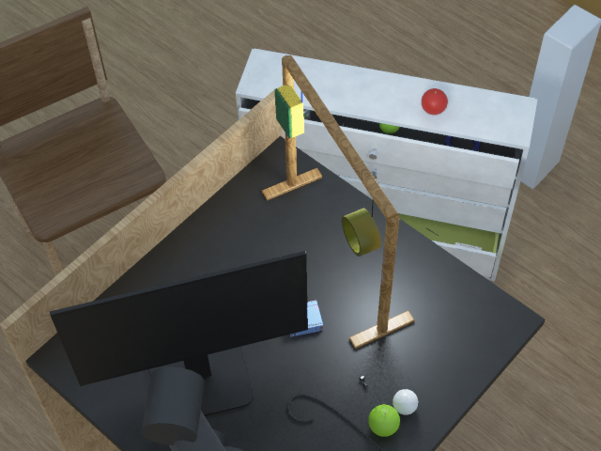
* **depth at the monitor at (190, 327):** 2.27 metres.
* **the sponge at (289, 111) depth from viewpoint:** 2.44 metres.
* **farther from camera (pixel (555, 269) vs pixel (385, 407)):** Pixel (555, 269).
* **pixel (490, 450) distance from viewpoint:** 3.31 metres.
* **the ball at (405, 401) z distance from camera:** 2.41 metres.
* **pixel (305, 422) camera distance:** 2.44 metres.
